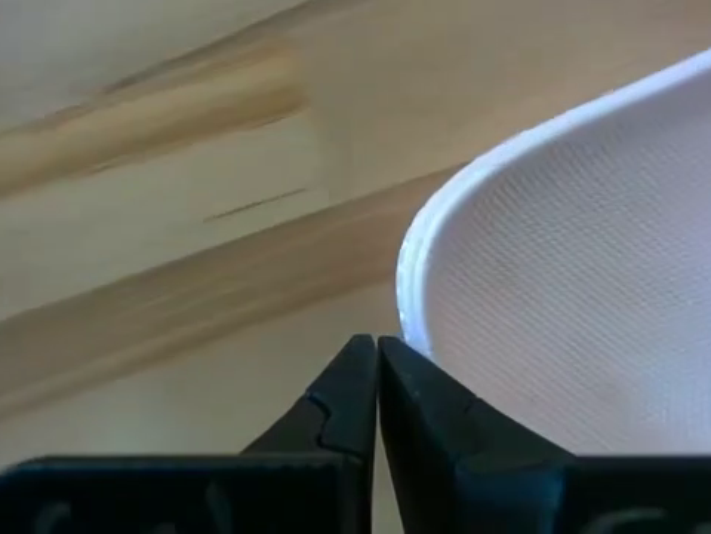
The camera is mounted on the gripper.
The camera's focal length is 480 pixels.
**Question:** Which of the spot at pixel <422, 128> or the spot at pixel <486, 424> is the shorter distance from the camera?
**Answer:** The spot at pixel <486, 424>.

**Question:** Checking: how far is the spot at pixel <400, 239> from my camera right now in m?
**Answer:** 0.122 m.

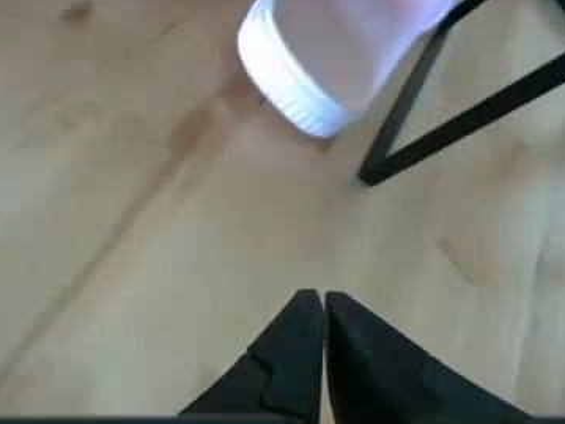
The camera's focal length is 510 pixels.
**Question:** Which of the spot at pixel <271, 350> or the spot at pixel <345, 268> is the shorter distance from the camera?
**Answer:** The spot at pixel <271, 350>.

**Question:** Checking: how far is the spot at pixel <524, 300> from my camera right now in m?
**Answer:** 0.337 m.

